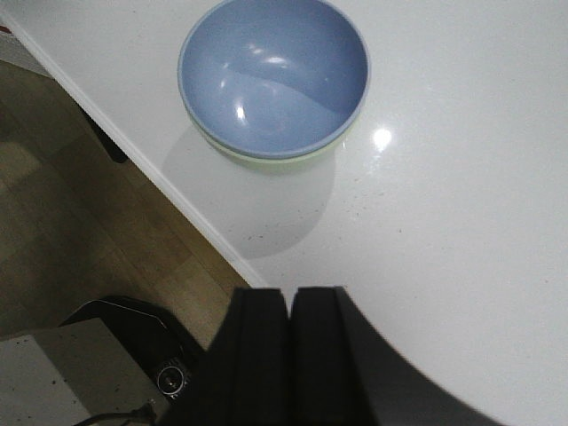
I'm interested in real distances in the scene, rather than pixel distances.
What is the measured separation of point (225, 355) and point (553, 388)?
0.990 ft

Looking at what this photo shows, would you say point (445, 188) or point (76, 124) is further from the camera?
point (76, 124)

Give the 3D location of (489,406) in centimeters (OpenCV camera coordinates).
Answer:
(13.7, 13.4, 29.0)

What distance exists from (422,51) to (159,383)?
836mm

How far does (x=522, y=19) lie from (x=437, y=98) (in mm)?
130

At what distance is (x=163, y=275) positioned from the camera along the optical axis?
3.841 feet

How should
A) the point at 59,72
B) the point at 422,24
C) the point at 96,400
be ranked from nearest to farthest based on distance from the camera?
the point at 59,72 → the point at 422,24 → the point at 96,400

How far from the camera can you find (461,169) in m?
0.357

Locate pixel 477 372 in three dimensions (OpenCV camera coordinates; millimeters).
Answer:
(132, 115, 298)

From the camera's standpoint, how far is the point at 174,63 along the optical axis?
394 millimetres

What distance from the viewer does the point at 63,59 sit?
39.3cm

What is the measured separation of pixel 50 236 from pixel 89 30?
0.959 meters

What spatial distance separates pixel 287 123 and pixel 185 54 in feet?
0.307

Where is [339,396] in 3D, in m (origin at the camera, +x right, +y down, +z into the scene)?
(0.010, 0.034, 0.077)

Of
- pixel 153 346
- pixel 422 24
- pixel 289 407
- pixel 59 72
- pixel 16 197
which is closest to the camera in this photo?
pixel 289 407

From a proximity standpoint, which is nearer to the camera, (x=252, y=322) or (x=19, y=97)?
(x=252, y=322)

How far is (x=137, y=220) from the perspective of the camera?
1.226 m

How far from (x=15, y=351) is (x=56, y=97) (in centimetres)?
96.9

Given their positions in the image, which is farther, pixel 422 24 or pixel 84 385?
pixel 84 385

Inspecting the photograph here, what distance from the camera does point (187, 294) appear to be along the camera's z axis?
45.34 inches

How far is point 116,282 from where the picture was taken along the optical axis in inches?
45.90

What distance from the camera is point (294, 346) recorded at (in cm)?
9.3

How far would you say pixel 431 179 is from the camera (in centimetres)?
35.3
